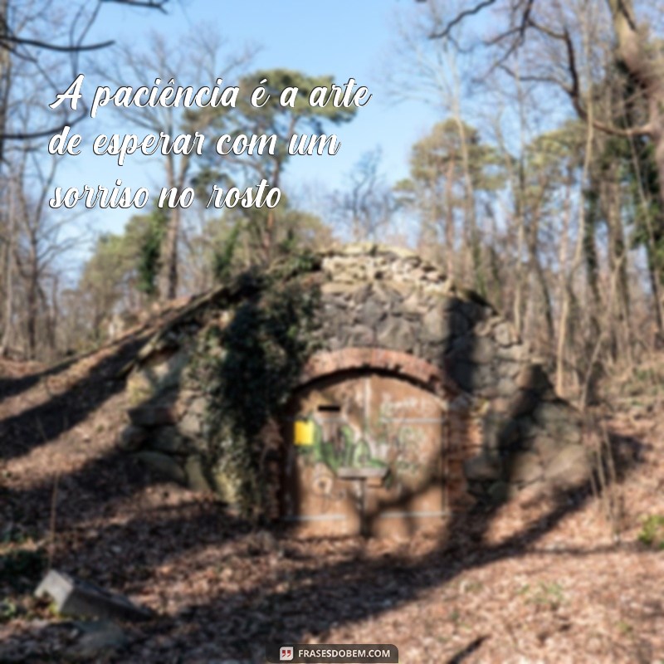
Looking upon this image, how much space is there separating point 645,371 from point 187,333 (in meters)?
8.63

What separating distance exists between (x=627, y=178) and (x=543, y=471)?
11.3m

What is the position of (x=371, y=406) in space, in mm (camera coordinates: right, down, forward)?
(576, 1085, 12039)

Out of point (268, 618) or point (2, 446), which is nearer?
point (268, 618)

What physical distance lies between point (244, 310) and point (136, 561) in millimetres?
4232

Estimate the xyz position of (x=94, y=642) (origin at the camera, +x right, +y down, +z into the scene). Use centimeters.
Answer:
(-182, 238, 632)

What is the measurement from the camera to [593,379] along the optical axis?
1434 cm

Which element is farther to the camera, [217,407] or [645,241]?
[645,241]

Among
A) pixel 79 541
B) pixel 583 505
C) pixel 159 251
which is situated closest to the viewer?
pixel 79 541

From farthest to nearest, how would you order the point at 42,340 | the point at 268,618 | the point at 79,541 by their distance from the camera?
the point at 42,340, the point at 79,541, the point at 268,618

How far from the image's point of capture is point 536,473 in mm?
12000

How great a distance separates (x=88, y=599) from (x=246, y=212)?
71.6 feet

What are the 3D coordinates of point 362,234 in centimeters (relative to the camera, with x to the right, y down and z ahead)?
(105, -338, 2856)

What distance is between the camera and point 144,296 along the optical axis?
99.9ft

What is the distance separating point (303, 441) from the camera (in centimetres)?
1191

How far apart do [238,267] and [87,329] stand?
1384 cm

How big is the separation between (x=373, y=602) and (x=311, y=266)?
559cm

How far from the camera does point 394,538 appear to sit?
1178cm

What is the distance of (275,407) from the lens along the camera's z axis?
11680 mm

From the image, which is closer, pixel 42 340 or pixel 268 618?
pixel 268 618

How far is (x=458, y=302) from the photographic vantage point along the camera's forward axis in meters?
12.2

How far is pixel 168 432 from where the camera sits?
1188 cm

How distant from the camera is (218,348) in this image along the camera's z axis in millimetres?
11992
